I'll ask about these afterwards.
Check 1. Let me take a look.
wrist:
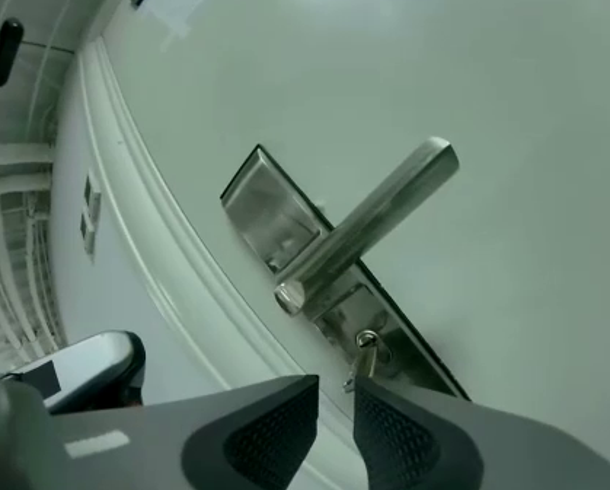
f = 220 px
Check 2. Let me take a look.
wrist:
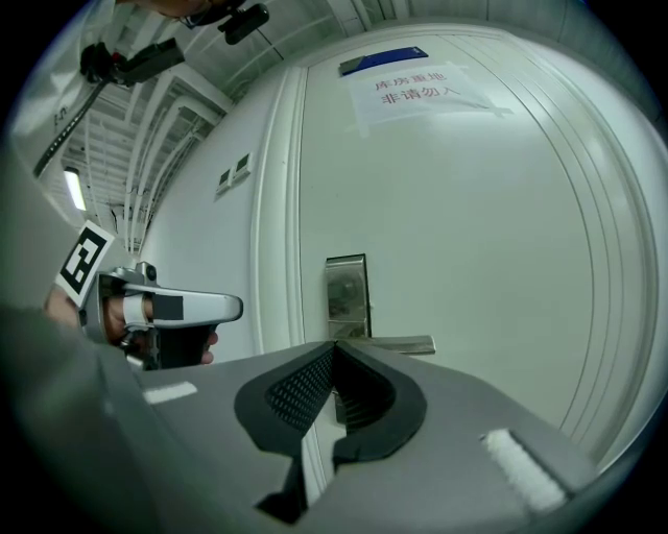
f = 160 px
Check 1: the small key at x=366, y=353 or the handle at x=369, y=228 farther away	The small key
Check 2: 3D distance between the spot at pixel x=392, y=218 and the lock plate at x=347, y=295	5.5 in
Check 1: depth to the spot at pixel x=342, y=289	6.5 in
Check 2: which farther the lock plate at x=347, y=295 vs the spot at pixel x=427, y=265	The lock plate at x=347, y=295
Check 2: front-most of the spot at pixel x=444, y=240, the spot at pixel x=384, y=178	The spot at pixel x=444, y=240
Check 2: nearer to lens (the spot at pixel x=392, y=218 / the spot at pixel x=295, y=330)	The spot at pixel x=392, y=218
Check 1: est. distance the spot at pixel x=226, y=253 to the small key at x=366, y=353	6.6 in
